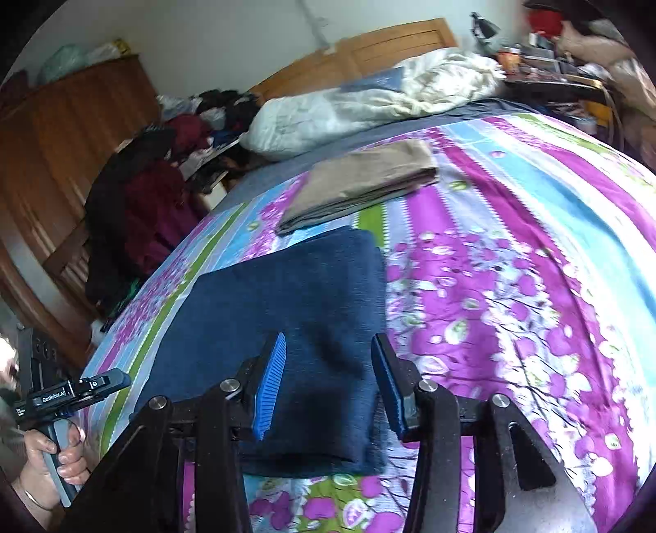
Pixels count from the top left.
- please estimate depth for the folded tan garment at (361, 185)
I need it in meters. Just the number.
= 0.423
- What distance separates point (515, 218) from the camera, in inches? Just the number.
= 9.8
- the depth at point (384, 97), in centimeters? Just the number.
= 93.2
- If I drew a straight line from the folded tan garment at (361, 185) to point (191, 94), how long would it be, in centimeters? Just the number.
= 200.7
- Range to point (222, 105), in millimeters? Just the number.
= 1310
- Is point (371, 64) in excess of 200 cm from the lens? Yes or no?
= No.
